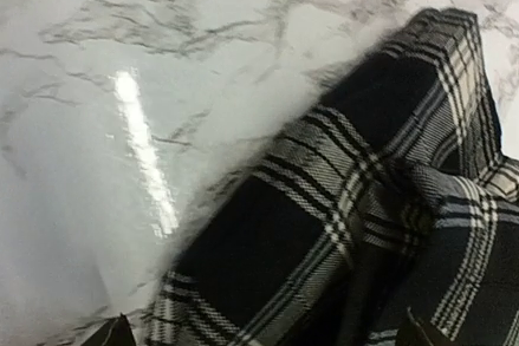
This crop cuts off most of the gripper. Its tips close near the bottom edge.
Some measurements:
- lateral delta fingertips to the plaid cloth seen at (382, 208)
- Right 4.2 centimeters.
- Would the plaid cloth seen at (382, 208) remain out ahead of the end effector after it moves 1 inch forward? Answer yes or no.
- Yes.
